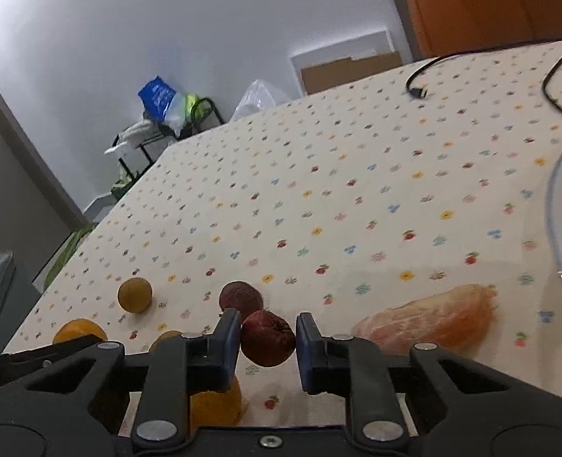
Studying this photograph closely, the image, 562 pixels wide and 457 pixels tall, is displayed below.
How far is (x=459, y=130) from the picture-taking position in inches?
11.19

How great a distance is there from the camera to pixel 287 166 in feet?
1.16

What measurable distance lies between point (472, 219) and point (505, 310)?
0.07 meters

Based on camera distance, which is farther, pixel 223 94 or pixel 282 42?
pixel 223 94

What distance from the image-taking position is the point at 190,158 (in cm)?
49.3

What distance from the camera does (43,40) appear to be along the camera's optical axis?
183.3cm

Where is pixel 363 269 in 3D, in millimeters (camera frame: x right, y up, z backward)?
(48, -24, -219)

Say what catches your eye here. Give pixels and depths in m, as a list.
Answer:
- dark red fruit (268, 338): 0.120 m

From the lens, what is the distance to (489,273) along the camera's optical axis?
17.5cm

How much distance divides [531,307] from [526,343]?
0.02 meters

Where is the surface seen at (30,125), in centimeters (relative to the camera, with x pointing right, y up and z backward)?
(-180.8, 74.7, -229.5)

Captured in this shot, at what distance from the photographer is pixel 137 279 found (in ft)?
0.90

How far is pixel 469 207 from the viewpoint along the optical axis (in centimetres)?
21.5

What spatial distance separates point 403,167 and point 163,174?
1.068 ft

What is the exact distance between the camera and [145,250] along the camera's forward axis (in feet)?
1.14

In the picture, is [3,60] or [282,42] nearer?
[282,42]

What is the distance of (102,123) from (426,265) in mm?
2410
